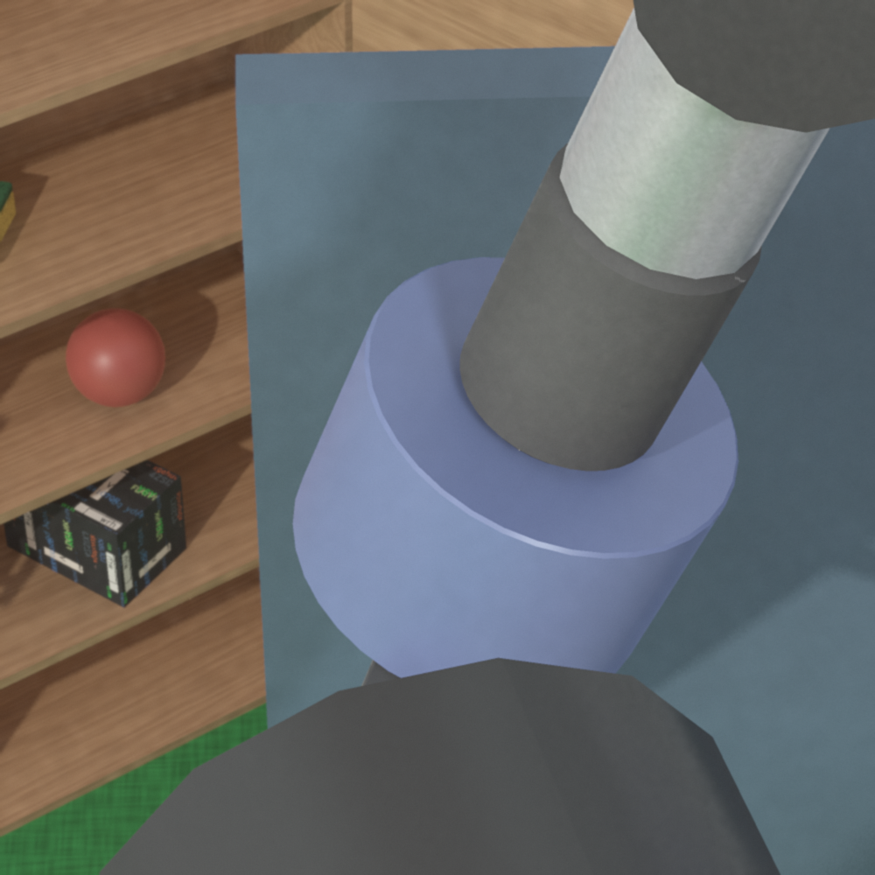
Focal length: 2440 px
Q1. what depth is the point at (815, 117) at
Give it in inches.
A1. 16.0

Q2. What depth does the camera see the point at (318, 695) at in inches?
A2. 27.0

Q3. Please tell me the depth of the point at (346, 301) as seen from the camera. Give it in inches.
A3. 23.2

